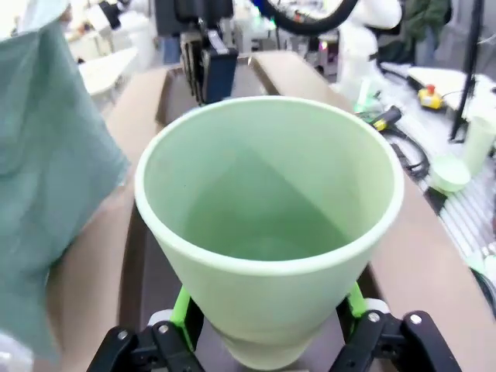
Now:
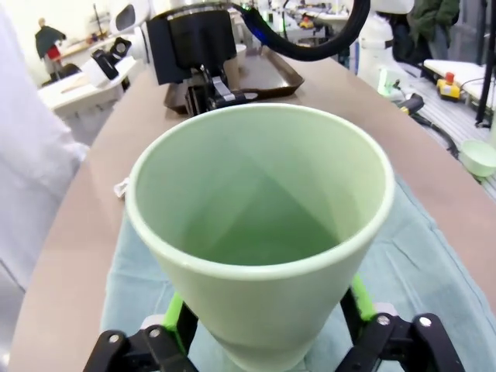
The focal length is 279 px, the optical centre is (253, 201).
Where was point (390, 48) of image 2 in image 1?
[374, 60]
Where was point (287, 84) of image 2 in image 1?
hidden
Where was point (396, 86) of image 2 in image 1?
[376, 97]
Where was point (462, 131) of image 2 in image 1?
[437, 144]
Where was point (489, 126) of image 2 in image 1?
[462, 141]
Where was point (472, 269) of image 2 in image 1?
[409, 287]
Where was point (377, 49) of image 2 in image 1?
[360, 61]
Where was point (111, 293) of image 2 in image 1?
[118, 297]
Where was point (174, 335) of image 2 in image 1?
on the gripper
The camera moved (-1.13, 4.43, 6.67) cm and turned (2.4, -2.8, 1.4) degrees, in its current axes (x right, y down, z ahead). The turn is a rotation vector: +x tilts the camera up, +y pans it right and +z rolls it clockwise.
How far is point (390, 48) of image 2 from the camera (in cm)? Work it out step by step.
Same point in image 1: (374, 60)
Lens distortion: too large to triangulate
Depth by eye ≈ 74.2 cm
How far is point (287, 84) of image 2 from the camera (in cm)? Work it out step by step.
Same point in image 1: hidden, so can't triangulate
Depth by eye ≈ 57.7 cm
